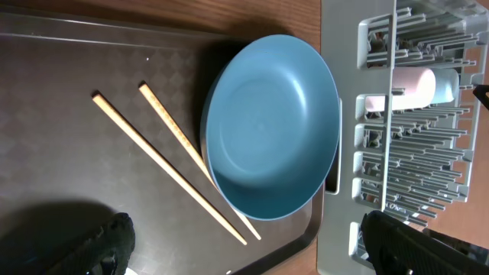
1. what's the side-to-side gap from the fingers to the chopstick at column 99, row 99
Left 12.0 cm.
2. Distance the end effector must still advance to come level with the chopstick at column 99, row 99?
12.4 cm.
